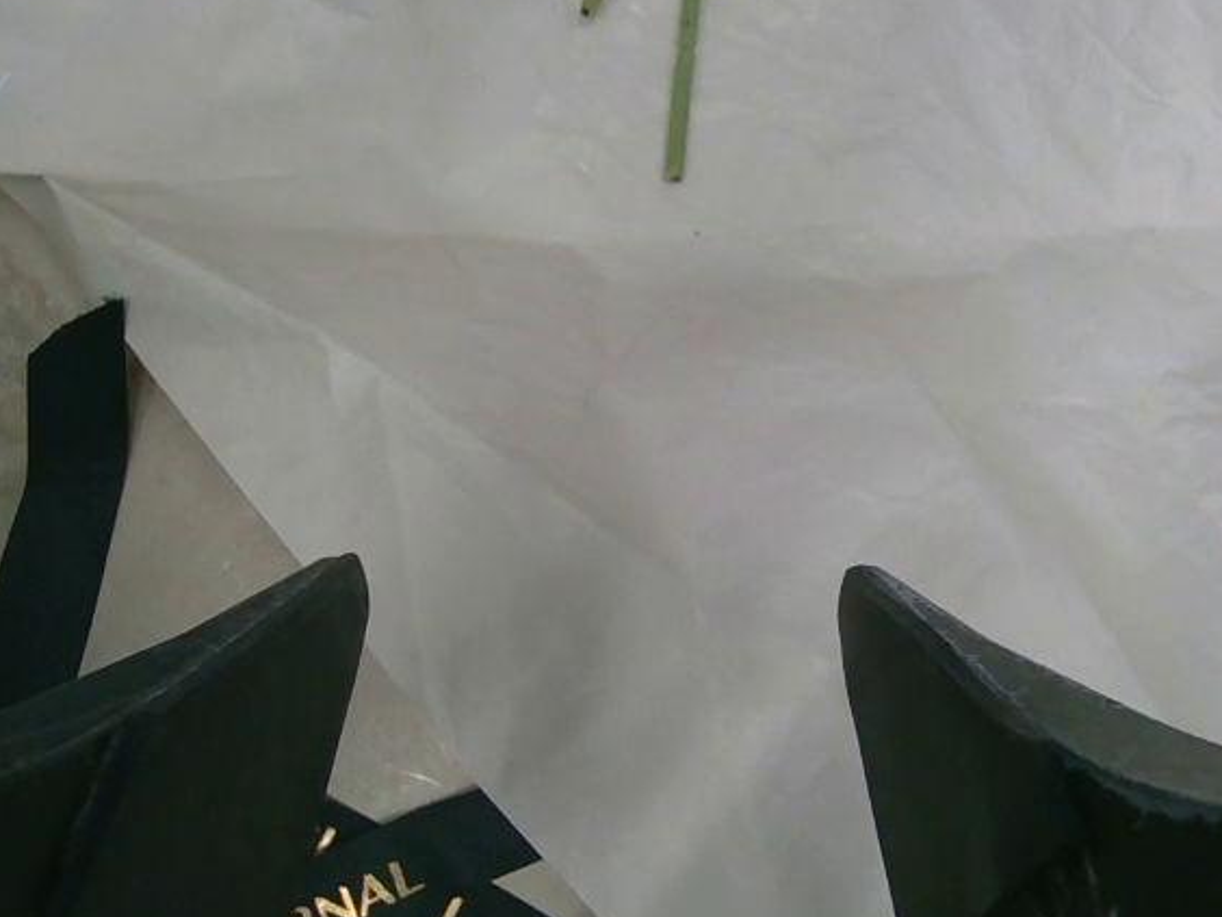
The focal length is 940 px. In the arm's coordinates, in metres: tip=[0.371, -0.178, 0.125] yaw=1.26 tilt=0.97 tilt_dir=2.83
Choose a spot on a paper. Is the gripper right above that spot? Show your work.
Paper: at (1064, 326)
Where the gripper would land: (613, 572)
Gap right in the picture ≈ 0.127 m
Gap up in the picture ≈ 0.069 m
Picture right, in the arm's axes = (cos(yaw), sin(yaw)) = (cos(1.26), sin(1.26)) = (0.306, 0.952)
Picture up, in the arm's axes = (-sin(yaw), cos(yaw)) = (-0.952, 0.306)
Move = gap right × picture right + gap up × picture up = 0.127 × (0.306, 0.952) + 0.069 × (-0.952, 0.306) = (-0.027, 0.142) m
Goal = tip + move = (0.371, -0.178) + (-0.027, 0.142) = (0.344, -0.036) m
Distance to move = √((-0.027)² + 0.142²) = 0.145 m
Lined up (within 0.02 m)? 0.145 ≥ 0.02, so no
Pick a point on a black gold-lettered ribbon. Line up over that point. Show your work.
Black gold-lettered ribbon: at (401, 876)
Where the gripper would land: (613, 572)
Gap right in the picture ≈ -0.056 m
Gap up in the picture ≈ -0.081 m
Picture right, in the arm's axes = (cos(yaw), sin(yaw)) = (cos(1.26), sin(1.26)) = (0.306, 0.952)
Picture up, in the arm's axes = (-sin(yaw), cos(yaw)) = (-0.952, 0.306)
Move = gap right × picture right + gap up × picture up = -0.056 × (0.306, 0.952) + (-0.081) × (-0.952, 0.306) = (0.060, -0.078) m
Goal = tip + move = (0.371, -0.178) + (0.060, -0.078) = (0.431, -0.256) m
Distance to move = √(0.060² + (-0.078)²) = 0.098 m
Lined up before moving (within 0.02 m)? 0.098 ≥ 0.02, so no
